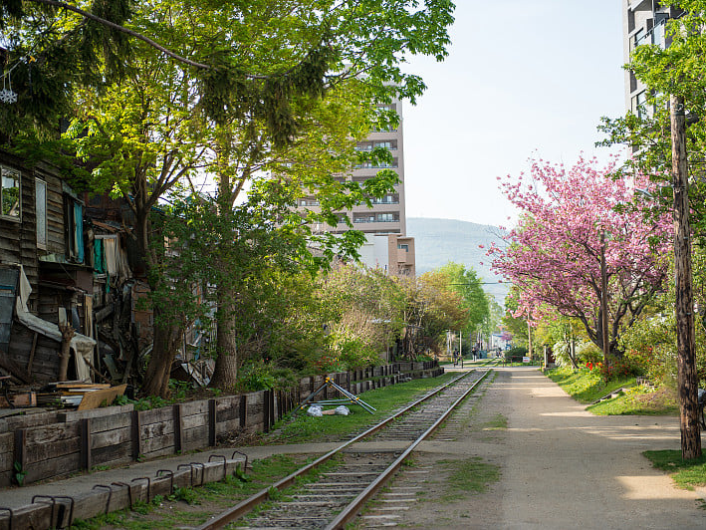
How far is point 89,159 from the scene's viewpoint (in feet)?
56.6

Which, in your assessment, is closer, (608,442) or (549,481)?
(549,481)

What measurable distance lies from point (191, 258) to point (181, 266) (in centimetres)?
52

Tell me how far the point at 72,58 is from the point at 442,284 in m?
63.7

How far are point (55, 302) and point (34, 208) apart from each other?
2720 mm

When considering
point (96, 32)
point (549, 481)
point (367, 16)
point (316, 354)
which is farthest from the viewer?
point (316, 354)

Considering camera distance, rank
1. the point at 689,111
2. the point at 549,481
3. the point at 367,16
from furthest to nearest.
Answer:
the point at 367,16 → the point at 689,111 → the point at 549,481

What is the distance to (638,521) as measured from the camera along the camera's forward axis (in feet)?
30.7

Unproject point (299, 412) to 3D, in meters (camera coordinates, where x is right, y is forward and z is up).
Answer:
(-1.77, 24.52, -4.86)

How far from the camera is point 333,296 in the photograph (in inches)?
1242

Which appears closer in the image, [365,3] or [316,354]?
[365,3]

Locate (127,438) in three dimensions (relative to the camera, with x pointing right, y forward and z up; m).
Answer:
(-4.15, 13.77, -3.20)

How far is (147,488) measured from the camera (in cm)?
1029

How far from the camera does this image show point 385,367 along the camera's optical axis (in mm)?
43576

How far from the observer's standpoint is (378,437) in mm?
18604

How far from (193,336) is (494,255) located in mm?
16106

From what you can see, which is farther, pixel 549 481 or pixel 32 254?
pixel 32 254

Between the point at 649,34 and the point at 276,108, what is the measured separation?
43679 mm

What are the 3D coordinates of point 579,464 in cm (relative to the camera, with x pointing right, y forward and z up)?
(435, 1430, -384)

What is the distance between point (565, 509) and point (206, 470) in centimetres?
550

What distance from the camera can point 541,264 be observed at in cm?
3407

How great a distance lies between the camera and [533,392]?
123 feet

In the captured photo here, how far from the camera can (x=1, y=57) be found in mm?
16516
